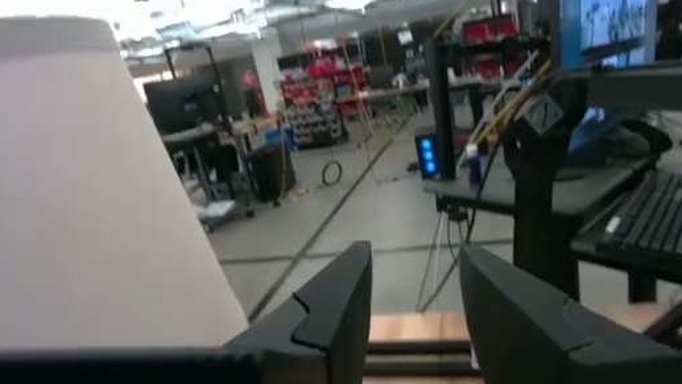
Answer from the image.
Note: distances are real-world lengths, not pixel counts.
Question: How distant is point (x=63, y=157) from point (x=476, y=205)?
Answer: ~99.4 cm

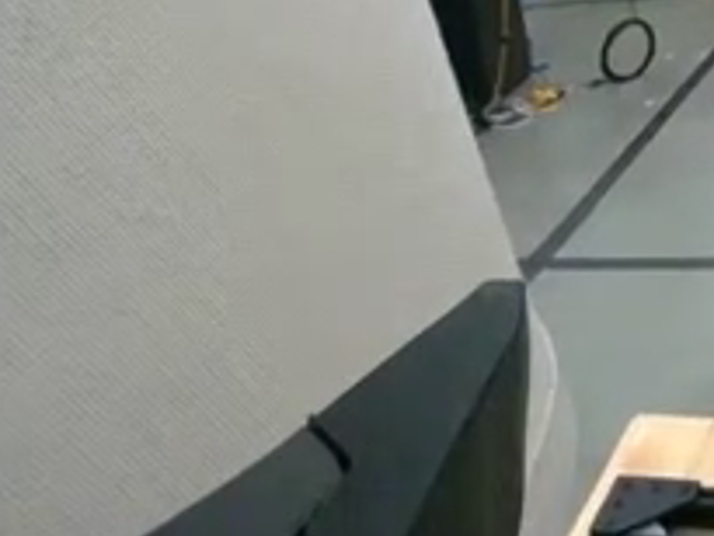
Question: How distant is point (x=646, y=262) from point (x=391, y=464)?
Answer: ~312.0 cm

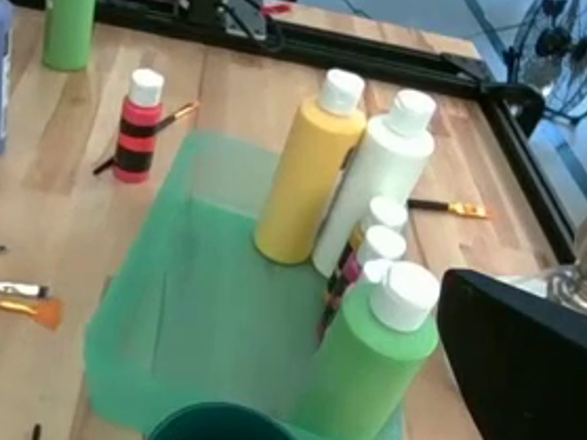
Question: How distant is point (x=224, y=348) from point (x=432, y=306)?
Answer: ~19.5 cm

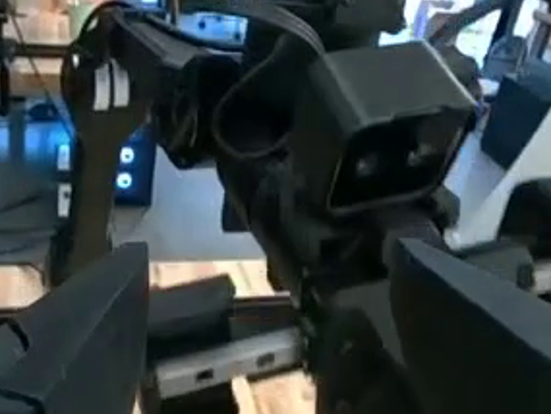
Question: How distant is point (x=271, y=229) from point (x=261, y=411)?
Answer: ~56.7 cm

